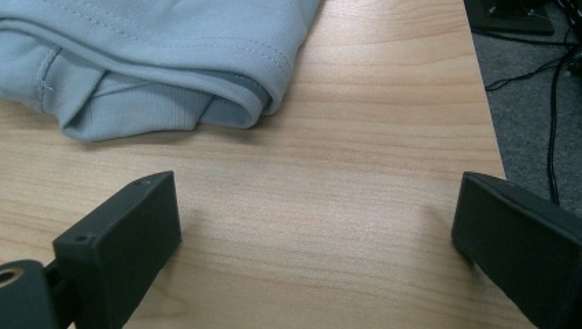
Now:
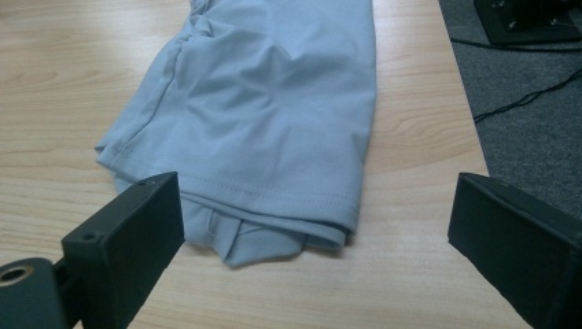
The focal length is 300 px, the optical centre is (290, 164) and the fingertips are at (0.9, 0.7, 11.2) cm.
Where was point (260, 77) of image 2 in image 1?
out of view
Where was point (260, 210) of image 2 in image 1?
[132, 55]
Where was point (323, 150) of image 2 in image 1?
out of view
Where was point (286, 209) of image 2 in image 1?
[173, 55]
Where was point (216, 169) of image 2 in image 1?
out of view
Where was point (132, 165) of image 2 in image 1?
out of view
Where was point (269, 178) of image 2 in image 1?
[158, 20]
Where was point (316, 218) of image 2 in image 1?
[217, 66]
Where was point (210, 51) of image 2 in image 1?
out of view
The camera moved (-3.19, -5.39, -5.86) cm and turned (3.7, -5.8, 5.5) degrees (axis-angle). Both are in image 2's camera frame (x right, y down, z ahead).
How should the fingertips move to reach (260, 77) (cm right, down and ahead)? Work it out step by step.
In image 1: out of view, so can't triangulate
Depth: about 22.1 cm
Right of the camera = (x - centre x) * depth / focal length = (260 - 290) * 22.1 / 300 = -2.2 cm
Down from the camera = (y - centre y) * depth / focal length = (77 - 164) * 22.1 / 300 = -6.4 cm
Offset = (right, down, depth) - fingertips = (-2.2, -6.4, 22.1) - (0.9, 0.7, 11.2) = (-3.1, -7.1, 10.9) cm
Between the fingers? no
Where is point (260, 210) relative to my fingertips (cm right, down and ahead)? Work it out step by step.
In image 1: (132, 55)
Lens distortion: small
With the camera's turn undone = (132, 55) rotated by (-3.7, 5.8, -5.5) degrees = (163, 94)
Disparity in y = 94 - 210 = -116 px
Pixels from centre = 94 - 164 = -70 px
Depth = (focal length * move down - pixels from centre * move ahead) / disparity = (300 * (-5.39) - (-70) * (-5.86)) / (-116) = (-1617 - 410.2) / (-116) = -2027.2 / (-116) = 17.5 cm
Right of the camera = (x - centre x) * depth / focal length = (260 - 290) * 17.5 / 300 = -1.8 cm
Down from the camera = (y - centre y) * depth / focal length = (210 - 164) * 17.5 / 300 = 2.7 cm
Offset = (right, down, depth) - fingertips = (-1.8, 2.7, 17.5) - (0.9, 0.7, 11.2) = (-2.7, 2.0, 6.3) cm
Between the fingers? no
